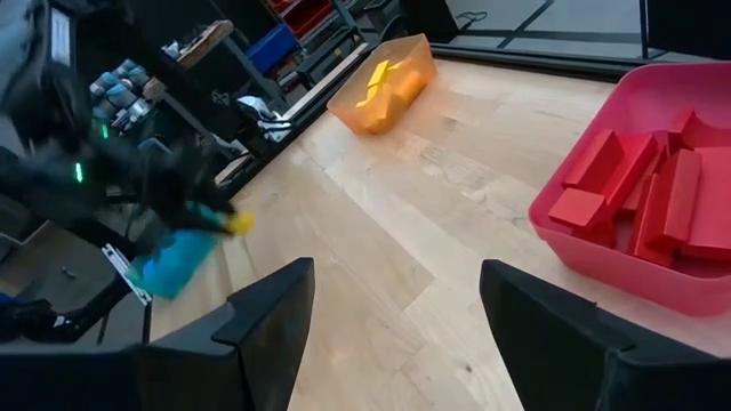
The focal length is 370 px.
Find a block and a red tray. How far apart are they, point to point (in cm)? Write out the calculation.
Block: pixel (600, 159), depth ≈ 29.6 cm
Red tray: pixel (664, 89), depth ≈ 31.3 cm
Offset in the image plane ≈ 9.1 cm
Depth offset = 31.3 - 29.6 = 1.7 cm
Straight-line distance = √(offset in the image plane² + depth offset²) = √(9.1² + 1.7²) = 9.3 cm
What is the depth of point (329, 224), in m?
0.548
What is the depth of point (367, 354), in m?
0.368
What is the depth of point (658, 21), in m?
1.390
